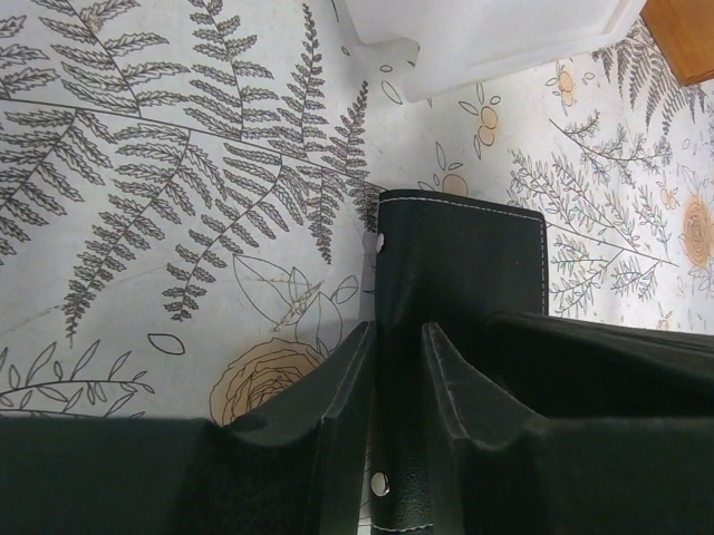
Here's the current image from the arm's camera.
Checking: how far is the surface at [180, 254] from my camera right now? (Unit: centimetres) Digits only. 12
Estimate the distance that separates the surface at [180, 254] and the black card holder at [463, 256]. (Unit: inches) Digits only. 3
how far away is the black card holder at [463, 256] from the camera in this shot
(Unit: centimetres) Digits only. 16
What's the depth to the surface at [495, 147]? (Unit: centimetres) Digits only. 19
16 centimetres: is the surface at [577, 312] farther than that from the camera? Yes.
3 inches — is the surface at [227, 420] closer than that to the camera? No.
